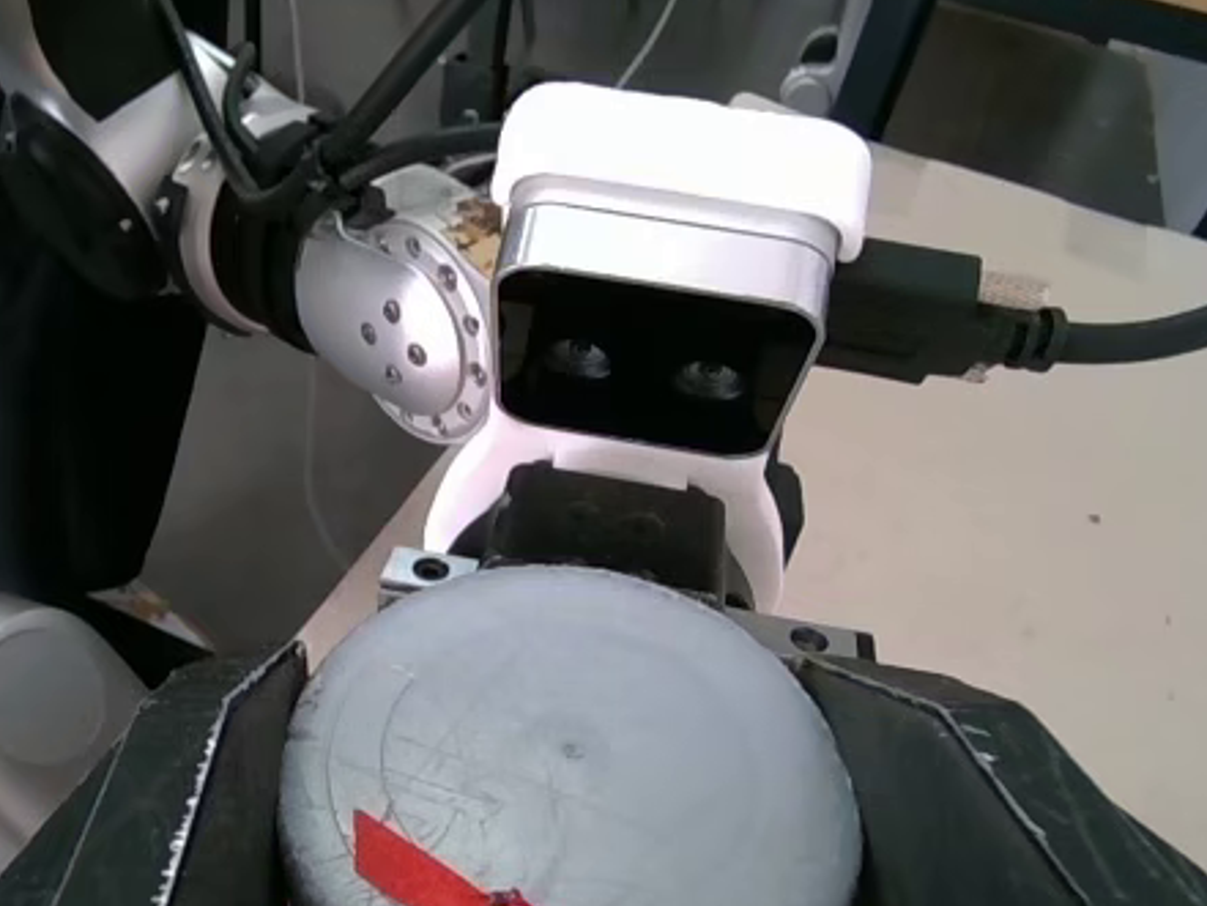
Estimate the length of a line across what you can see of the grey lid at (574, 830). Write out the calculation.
Physical size ≈ 4.5 cm
Endpoints: (283, 830), (858, 830)
Size in pixels = 858 − 283 = 575 px
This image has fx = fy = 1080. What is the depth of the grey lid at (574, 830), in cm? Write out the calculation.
Depth = focal length × physical size / size in pixels = 1080 × 4.5 / 575 = 8.5 cm
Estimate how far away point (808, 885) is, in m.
0.080
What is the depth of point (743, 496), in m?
0.168
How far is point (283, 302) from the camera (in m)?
0.296
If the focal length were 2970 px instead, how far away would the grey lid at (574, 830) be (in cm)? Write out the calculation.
Depth = focal length × physical size / size in pixels = 2970 × 4.5 / 575 = 23.2 cm
